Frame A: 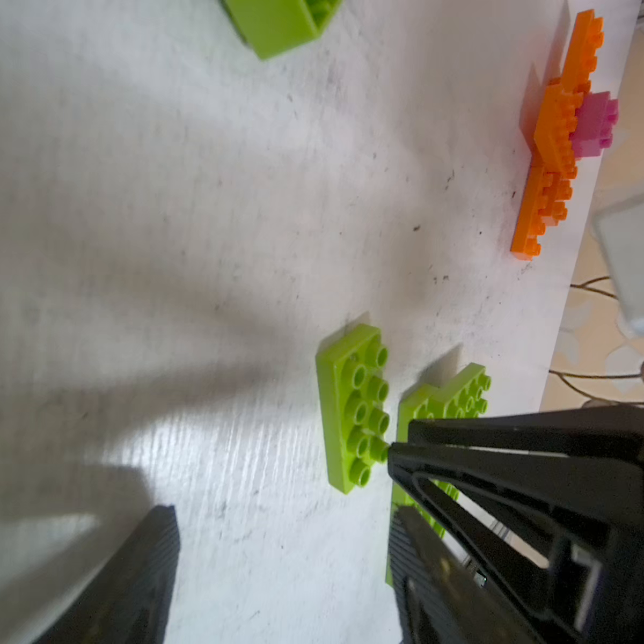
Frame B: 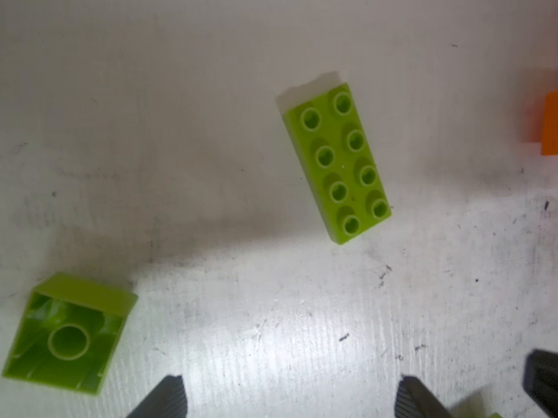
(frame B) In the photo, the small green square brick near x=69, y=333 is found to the left of the gripper.
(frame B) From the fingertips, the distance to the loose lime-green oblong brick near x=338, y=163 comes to 89 mm.
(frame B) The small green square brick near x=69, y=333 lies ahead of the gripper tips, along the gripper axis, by 19 mm.
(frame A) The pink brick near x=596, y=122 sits 333 mm from the gripper's fingertips.
